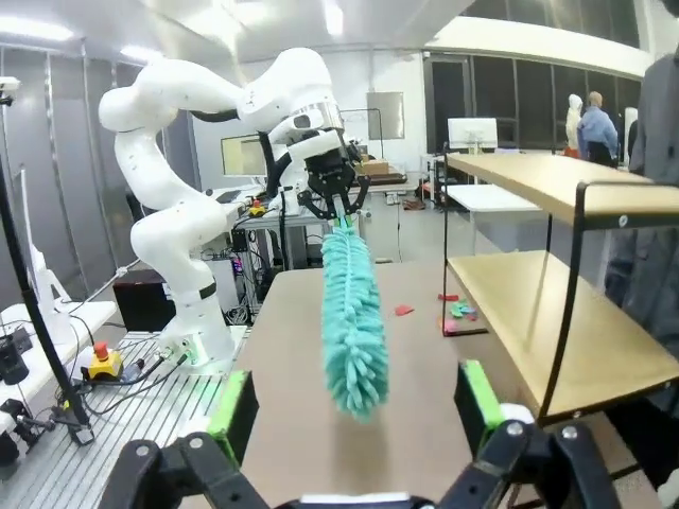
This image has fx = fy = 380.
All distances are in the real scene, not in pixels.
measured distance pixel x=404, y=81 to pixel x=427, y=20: 1.83 metres
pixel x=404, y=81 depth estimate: 5.88 metres
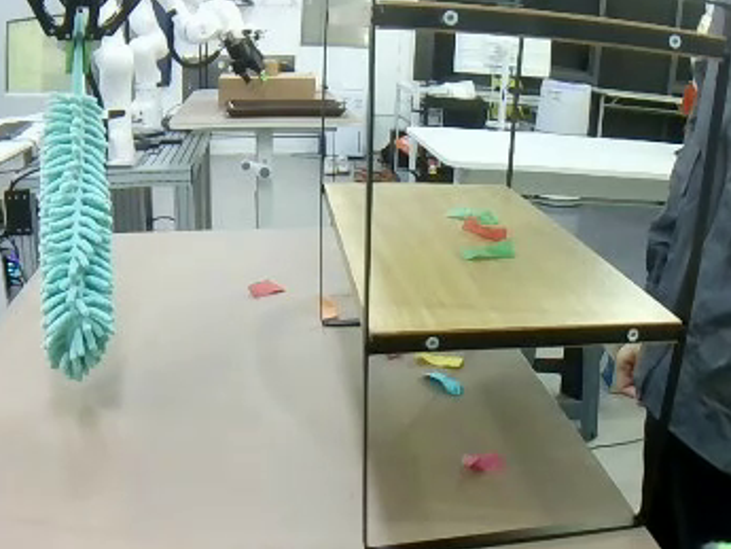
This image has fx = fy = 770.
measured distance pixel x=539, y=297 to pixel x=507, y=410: 0.22 metres
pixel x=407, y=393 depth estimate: 0.71 metres
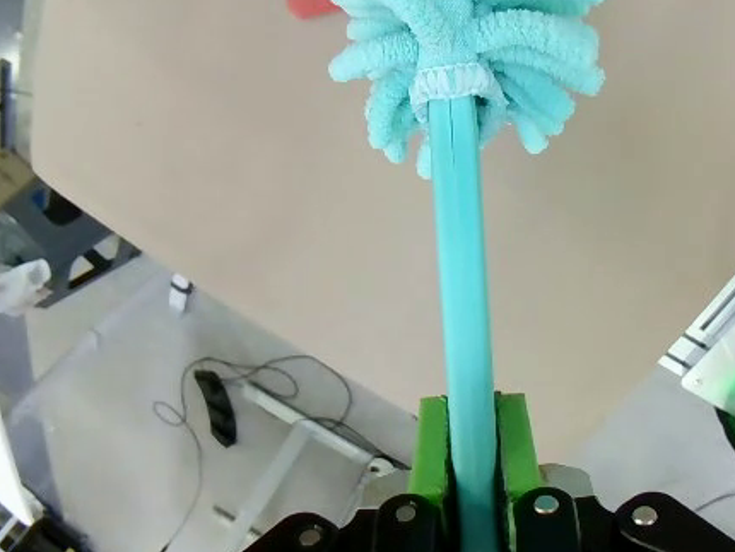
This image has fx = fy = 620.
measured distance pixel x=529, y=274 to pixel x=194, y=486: 2.62 metres
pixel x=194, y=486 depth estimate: 2.68 metres
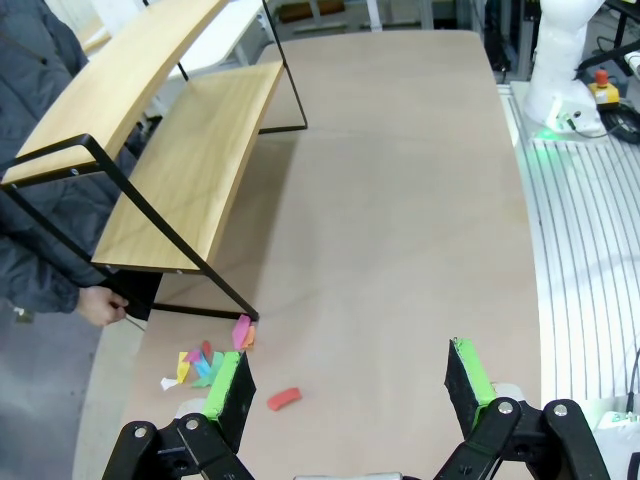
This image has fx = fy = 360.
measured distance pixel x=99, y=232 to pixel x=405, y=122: 0.63 metres
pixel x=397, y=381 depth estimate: 0.43 metres
